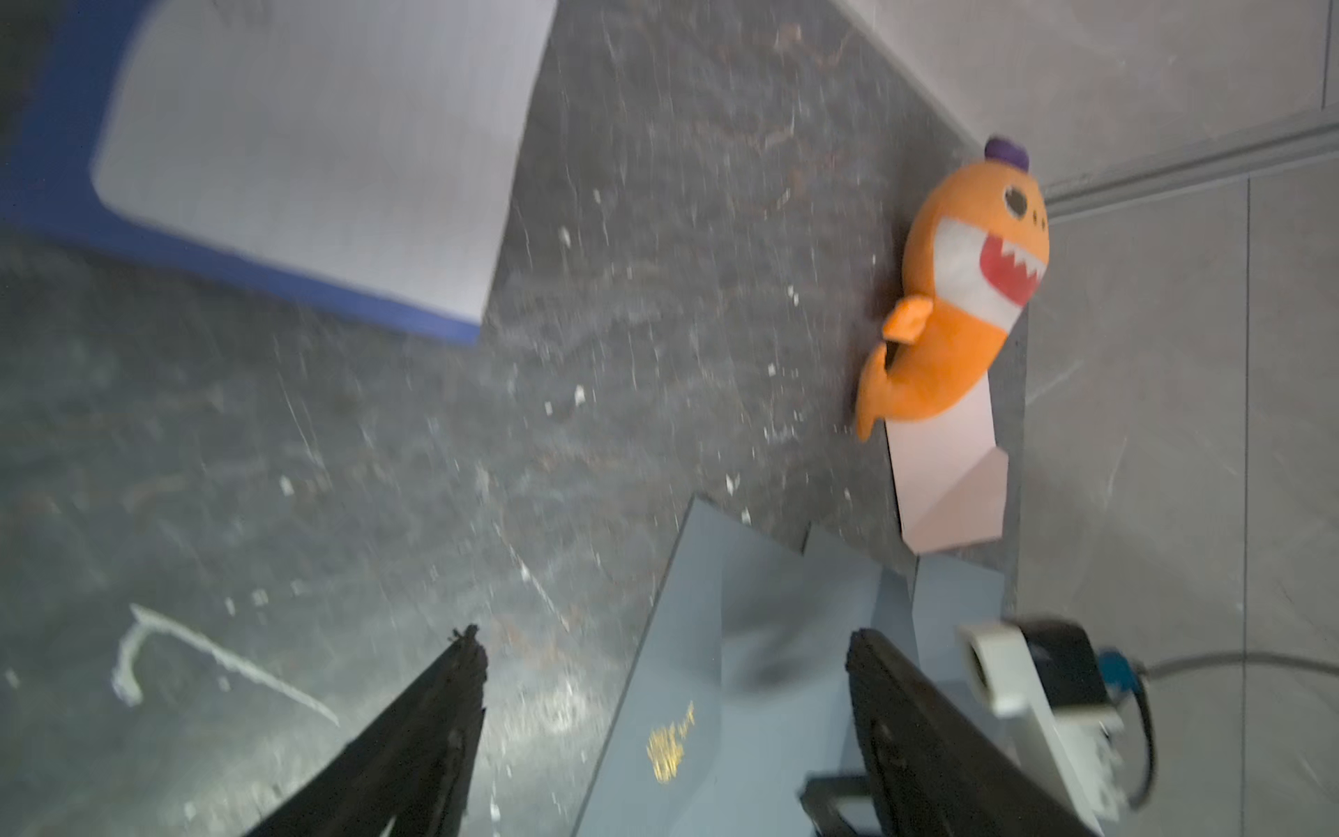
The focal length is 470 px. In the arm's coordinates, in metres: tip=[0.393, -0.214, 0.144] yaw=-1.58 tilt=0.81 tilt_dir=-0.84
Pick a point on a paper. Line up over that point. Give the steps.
Paper: pixel (314, 129)
Where the gripper would land: (480, 540)
Error right in the image ≈ -0.058 m
Error up in the image ≈ 0.140 m
Image right, in the arm's axes = (cos(yaw), sin(yaw)) = (cos(-1.58), sin(-1.58)) = (-0.009, -1.000)
Image up, in the arm's axes = (-sin(yaw), cos(yaw)) = (1.000, -0.009)
Move = error right × image right + error up × image up = -0.058 × (-0.009, -1.000) + 0.140 × (1.000, -0.009) = (0.141, 0.057) m
New position = tip + move = (0.393, -0.214) + (0.141, 0.057) = (0.534, -0.157) m
Length of the move = √(0.141² + 0.057²) = 0.152 m
Already lined up (within 0.02 m)? 0.152 ≥ 0.02, so no
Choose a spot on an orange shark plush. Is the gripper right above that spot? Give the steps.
Orange shark plush: pixel (978, 245)
Where the gripper would land: (480, 540)
Error right in the image ≈ 0.320 m
Error up in the image ≈ 0.162 m
Image right, in the arm's axes = (cos(yaw), sin(yaw)) = (cos(-1.58), sin(-1.58)) = (-0.009, -1.000)
Image up, in the arm's axes = (-sin(yaw), cos(yaw)) = (1.000, -0.009)
Move = error right × image right + error up × image up = 0.320 × (-0.009, -1.000) + 0.162 × (1.000, -0.009) = (0.159, -0.321) m
New position = tip + move = (0.393, -0.214) + (0.159, -0.321) = (0.552, -0.535) m
Length of the move = √(0.159² + (-0.321)²) = 0.358 m
Lined up (within 0.02 m)? 0.358 ≥ 0.02, so no
